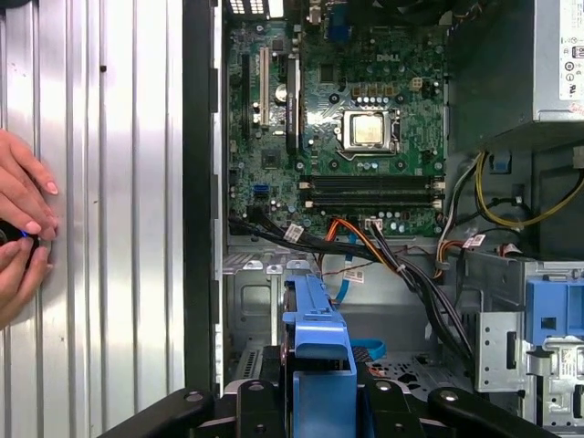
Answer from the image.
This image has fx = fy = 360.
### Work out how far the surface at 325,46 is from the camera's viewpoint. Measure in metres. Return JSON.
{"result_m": 0.414}

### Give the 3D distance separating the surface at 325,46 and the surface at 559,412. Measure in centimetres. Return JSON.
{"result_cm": 41.1}

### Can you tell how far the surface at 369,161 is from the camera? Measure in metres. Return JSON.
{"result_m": 0.416}

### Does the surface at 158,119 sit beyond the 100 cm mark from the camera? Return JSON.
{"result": false}

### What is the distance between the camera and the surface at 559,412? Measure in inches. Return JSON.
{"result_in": 10.8}

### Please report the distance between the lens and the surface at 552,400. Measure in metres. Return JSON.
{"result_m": 0.273}

